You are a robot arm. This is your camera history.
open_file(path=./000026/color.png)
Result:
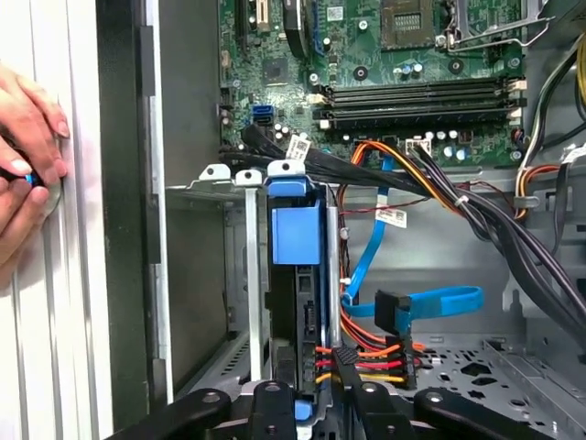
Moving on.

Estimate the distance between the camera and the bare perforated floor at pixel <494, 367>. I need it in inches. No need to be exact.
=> 10 in from the camera.
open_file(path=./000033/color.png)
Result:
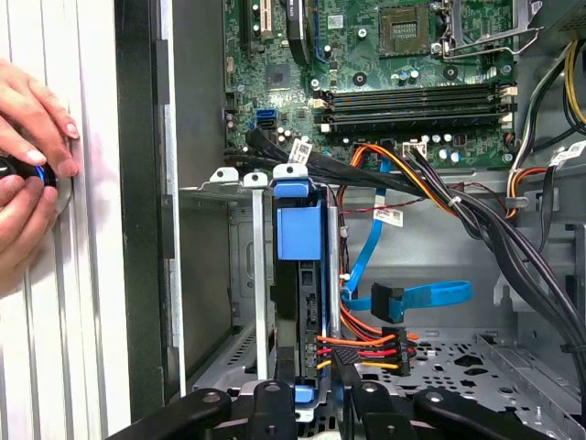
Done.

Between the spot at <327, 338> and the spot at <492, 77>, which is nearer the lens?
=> Pretty sure it's the spot at <327, 338>.
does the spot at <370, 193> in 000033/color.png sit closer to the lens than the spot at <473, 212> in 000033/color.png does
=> No
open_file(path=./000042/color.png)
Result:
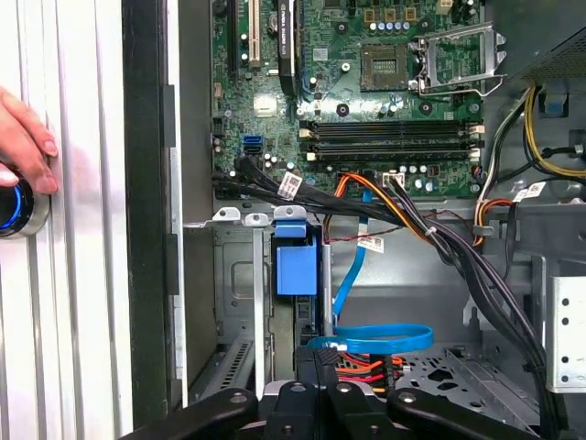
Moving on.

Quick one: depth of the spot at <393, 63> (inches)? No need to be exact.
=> I'd say 13 in.
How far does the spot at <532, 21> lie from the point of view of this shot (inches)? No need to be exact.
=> Approximately 10 in.
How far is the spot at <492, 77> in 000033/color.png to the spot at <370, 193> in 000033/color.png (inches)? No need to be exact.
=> Approximately 5 in.
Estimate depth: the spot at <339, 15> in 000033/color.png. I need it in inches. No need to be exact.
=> The depth is 12 in.
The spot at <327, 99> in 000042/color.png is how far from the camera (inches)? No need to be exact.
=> It's about 13 in away.
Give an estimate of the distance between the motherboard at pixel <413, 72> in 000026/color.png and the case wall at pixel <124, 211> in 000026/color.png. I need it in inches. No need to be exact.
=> ~10 in
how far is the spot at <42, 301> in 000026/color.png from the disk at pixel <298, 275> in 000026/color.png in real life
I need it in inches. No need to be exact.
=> The distance is about 13 in.
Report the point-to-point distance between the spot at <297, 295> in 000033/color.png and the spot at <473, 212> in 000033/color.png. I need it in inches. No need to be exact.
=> I'd say 6 in.
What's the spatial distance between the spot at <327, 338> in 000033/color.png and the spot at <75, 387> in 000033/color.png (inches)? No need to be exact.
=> roughly 13 in
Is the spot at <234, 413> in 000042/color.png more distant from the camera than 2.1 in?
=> Yes
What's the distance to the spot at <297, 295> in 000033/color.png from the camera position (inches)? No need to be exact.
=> 7 in, roughly.
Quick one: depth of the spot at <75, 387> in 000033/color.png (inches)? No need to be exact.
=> Maybe 15 in.
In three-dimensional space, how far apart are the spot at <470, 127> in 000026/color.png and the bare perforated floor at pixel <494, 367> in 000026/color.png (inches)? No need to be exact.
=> That's roughly 7 in.
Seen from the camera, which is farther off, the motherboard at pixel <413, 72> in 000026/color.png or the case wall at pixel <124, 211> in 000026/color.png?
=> The motherboard sits farther back.
